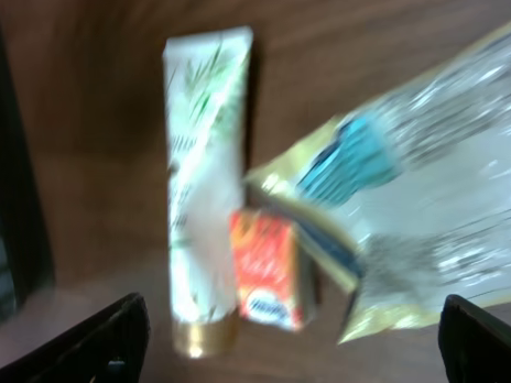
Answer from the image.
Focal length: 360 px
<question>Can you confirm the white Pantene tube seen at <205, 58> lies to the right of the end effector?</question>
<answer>No.</answer>
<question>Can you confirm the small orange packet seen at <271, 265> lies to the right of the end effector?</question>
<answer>No.</answer>
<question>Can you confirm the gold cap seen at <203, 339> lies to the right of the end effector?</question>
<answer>No.</answer>
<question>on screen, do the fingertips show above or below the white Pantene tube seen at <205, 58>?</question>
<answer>Below.</answer>
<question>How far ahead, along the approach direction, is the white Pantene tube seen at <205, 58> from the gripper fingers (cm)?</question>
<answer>15.5 centimetres.</answer>
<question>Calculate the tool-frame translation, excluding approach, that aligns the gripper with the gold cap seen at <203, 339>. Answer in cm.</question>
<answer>Left: 5.8 centimetres, down: 11.8 centimetres.</answer>
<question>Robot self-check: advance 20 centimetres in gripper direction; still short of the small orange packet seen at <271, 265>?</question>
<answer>No.</answer>
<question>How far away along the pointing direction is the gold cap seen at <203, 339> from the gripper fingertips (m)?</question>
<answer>0.096 metres.</answer>
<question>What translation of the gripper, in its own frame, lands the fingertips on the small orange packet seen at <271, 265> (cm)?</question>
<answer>Left: 1.3 centimetres, down: 6.5 centimetres, forward: 10.6 centimetres.</answer>
